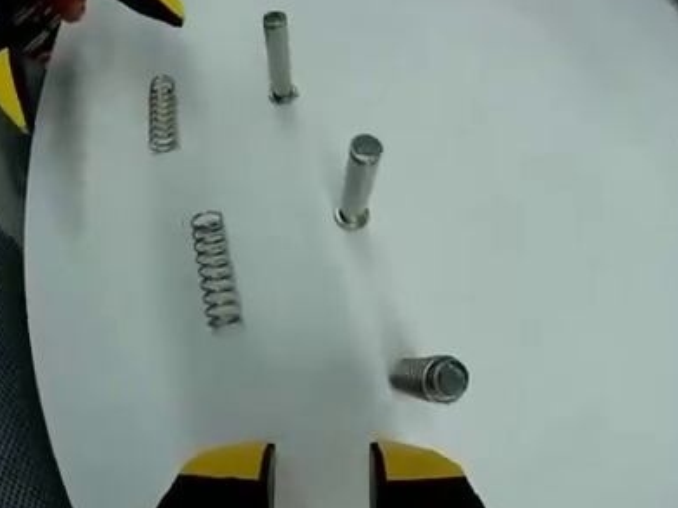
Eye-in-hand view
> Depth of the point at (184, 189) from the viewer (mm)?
180 mm
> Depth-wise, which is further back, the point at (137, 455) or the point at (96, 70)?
The point at (96, 70)
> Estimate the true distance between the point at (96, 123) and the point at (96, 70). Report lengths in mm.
66 mm
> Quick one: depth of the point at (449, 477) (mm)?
71 mm
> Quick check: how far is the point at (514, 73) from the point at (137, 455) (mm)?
339 mm
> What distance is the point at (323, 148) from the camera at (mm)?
192 mm
